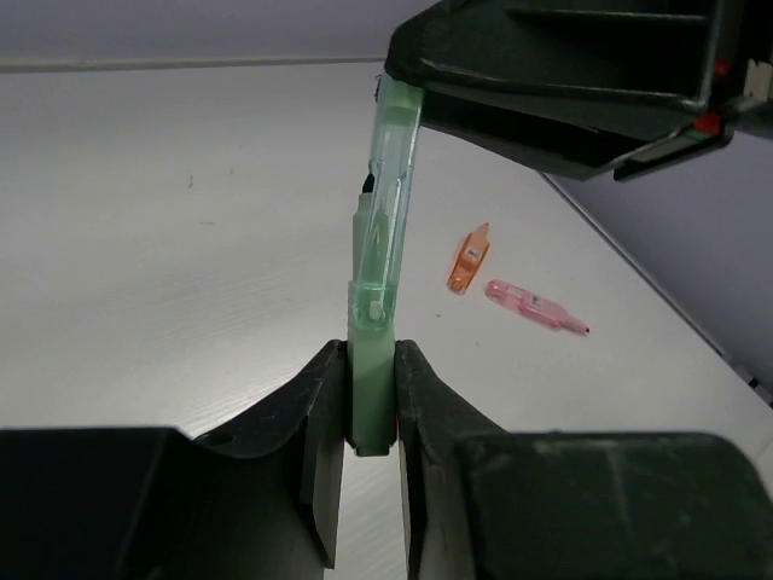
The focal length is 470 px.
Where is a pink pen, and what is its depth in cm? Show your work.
Position in the image: (516, 299)
Endpoints: (486, 286), (588, 330)
Span in the image = sqrt((588 - 486)^2 + (330 - 286)^2) = 111 px
Physical span ≈ 11.8 cm
Distance from the camera = focal length * physical span / span in the image = 470 * 11.8 / 111 = 50.0 cm
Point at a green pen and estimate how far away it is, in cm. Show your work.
Position in the image: (382, 204)
Endpoints: (364, 456), (393, 80)
Span in the image = sqrt((393 - 364)^2 + (456 - 80)^2) = 377 px
Physical span ≈ 10.1 cm
Distance from the camera = focal length * physical span / span in the image = 470 * 10.1 / 377 = 12.6 cm
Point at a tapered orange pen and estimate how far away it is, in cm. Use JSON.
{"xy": [474, 250], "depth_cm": 50.0}
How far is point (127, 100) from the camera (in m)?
0.487
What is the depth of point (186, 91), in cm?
52.8
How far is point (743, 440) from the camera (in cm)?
47.5
